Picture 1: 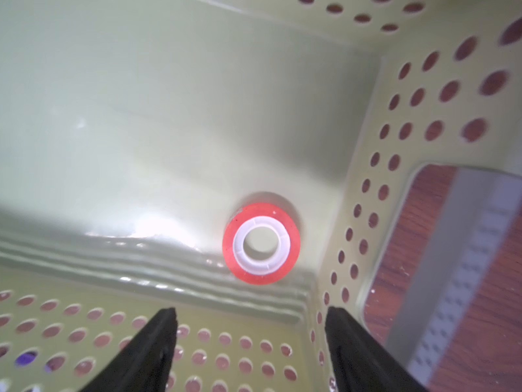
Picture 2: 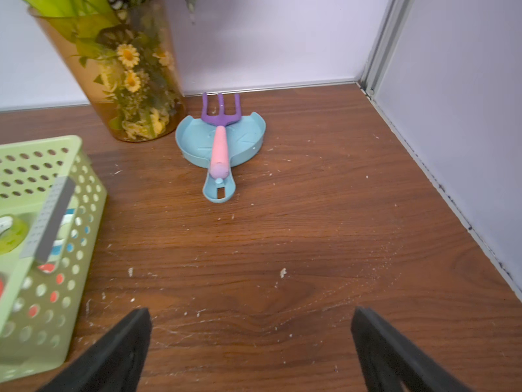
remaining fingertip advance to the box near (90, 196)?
16.7 centimetres.

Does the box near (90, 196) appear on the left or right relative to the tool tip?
Left.

